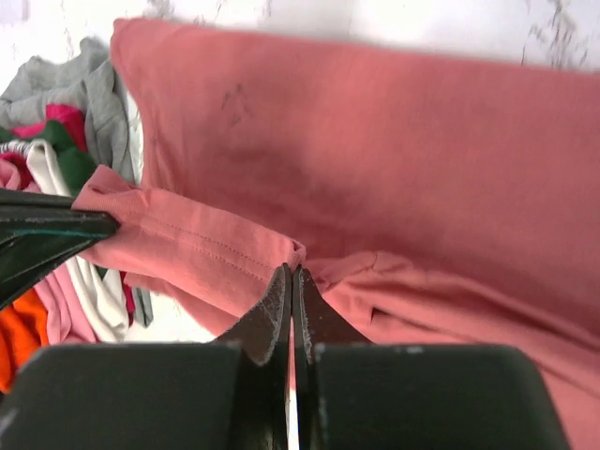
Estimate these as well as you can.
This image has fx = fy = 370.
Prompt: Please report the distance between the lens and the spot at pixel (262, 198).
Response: 24.3 cm.

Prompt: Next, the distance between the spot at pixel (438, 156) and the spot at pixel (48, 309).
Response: 35.8 cm.

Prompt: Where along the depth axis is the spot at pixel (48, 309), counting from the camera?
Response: 33.6 cm.

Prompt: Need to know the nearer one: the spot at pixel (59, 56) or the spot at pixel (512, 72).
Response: The spot at pixel (512, 72).

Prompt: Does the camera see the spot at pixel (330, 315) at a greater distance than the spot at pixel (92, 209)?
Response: No.

